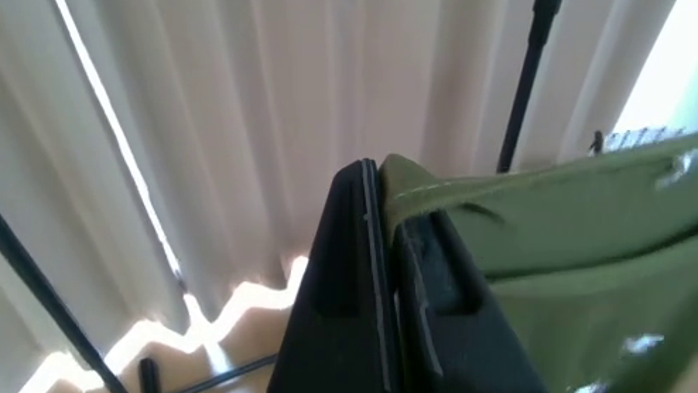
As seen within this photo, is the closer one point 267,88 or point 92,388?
point 267,88

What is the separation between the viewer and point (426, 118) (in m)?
1.028

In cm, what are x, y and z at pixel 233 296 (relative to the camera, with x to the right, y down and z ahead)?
(-29.1, 25.1, 114.2)

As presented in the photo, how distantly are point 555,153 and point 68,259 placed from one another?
1275 mm

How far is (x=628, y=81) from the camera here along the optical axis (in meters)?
1.280

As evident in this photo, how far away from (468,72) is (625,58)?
0.528 m

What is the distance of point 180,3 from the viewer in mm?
663

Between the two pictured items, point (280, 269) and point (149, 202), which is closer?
point (149, 202)

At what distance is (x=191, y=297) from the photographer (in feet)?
3.598

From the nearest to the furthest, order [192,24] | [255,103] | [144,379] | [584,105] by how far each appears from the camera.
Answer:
[192,24] < [255,103] < [144,379] < [584,105]

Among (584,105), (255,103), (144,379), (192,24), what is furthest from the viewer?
(584,105)

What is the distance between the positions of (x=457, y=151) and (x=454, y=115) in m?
0.119

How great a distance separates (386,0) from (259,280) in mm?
720

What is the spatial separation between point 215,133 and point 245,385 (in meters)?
0.580

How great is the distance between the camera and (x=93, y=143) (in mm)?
741

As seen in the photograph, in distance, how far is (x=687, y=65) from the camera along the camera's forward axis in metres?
1.211

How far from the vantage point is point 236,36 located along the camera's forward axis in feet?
2.395

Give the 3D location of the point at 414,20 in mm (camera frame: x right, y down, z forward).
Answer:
(121, -329, 851)

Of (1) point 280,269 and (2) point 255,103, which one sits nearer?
(2) point 255,103

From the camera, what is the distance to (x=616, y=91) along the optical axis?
129.4 centimetres

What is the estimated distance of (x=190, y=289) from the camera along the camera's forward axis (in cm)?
105.3

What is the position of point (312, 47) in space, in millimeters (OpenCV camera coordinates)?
(-64, -262, 800)

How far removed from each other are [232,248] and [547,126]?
88.9 centimetres
